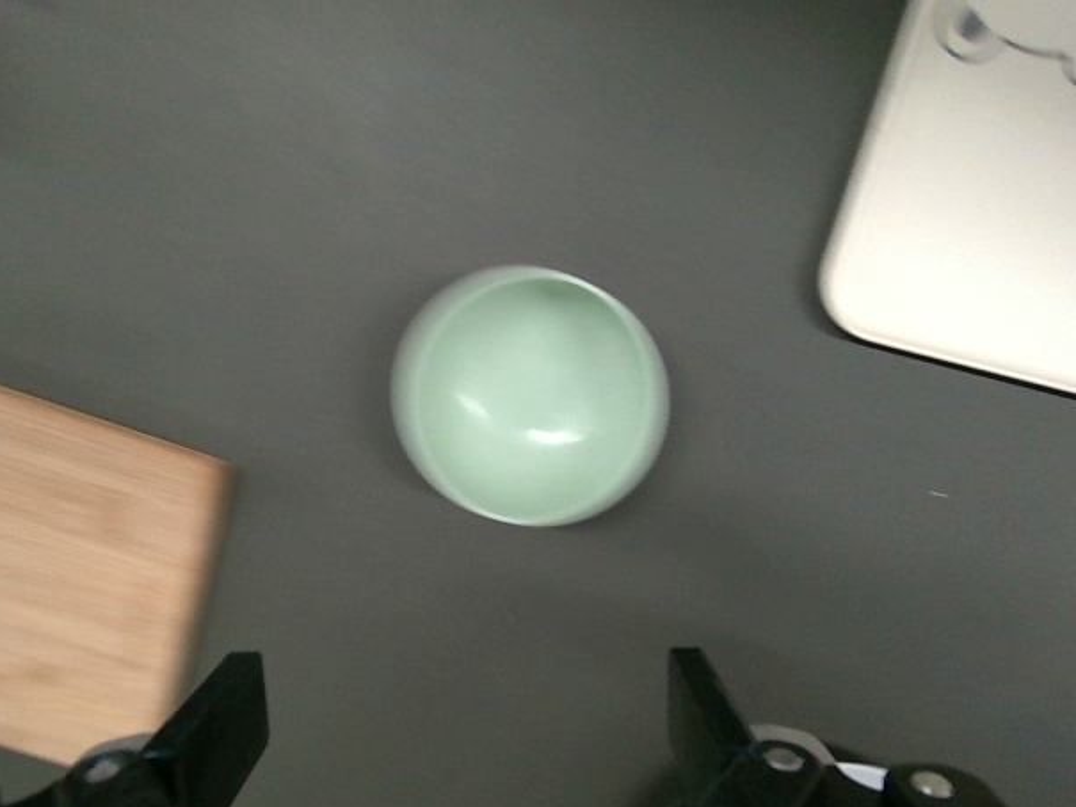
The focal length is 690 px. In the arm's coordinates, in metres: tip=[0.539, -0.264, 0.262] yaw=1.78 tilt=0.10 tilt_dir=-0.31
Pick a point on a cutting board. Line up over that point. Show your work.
Cutting board: at (77, 523)
Spot straight below the gripper: (514, 470)
Error right in the picture ≈ -0.274 m
Error up in the picture ≈ -0.035 m
Picture right, in the arm's axes = (cos(yaw), sin(yaw)) = (cos(1.78), sin(1.78)) = (-0.208, 0.978)
Picture up, in the arm's axes = (-sin(yaw), cos(yaw)) = (-0.978, -0.208)
Move = error right * picture right + error up * picture up = -0.274 * (-0.208, 0.978) + (-0.035) * (-0.978, -0.208) = (0.091, -0.261) m
Goal = tip + move = (0.539, -0.264) + (0.091, -0.261) = (0.630, -0.525) m
Length of the move = sqrt(0.091^2 + (-0.261)^2) = 0.276 m
Lined up already (within 0.02 m)? 0.276 >= 0.02, so no
